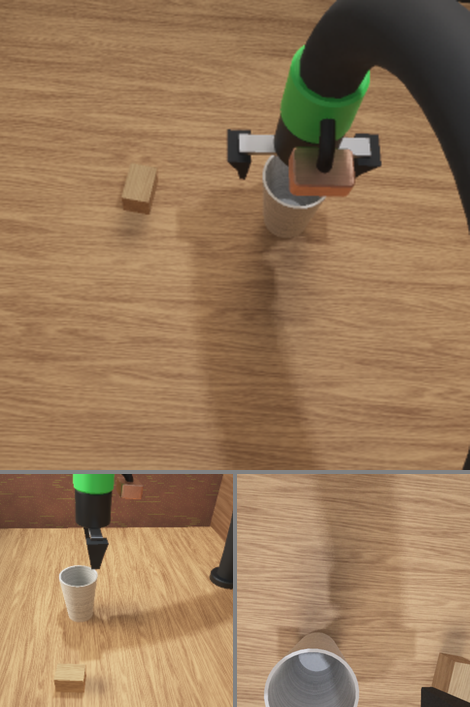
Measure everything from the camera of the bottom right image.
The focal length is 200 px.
Prompt: how far forward along the gripper's axis is the block relative to the finger tips
[inches] A rough figure will do. Answer in JSON.
Response: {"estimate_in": 5}

Prompt: Along the approach axis only, how far from the fingertips to the cup (inches)? A rough figure will do. Answer in JSON.
Response: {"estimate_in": 5}

Prompt: Is the block on the gripper's right or left side? Answer in JSON.
Response: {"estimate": "right"}

